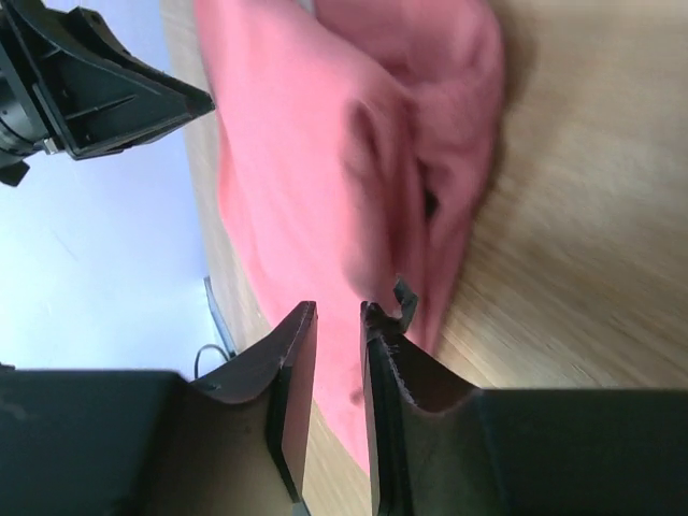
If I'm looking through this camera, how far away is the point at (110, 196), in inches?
28.2 inches.
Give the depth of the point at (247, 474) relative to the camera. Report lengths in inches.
2.4 inches.
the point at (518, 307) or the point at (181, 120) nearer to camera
The point at (518, 307).
